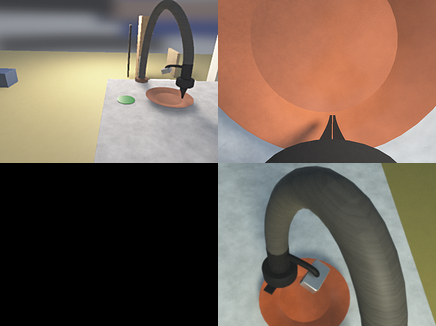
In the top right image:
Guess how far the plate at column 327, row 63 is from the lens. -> 0.137 m
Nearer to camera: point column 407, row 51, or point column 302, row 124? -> Point column 407, row 51
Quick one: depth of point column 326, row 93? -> 0.149 m
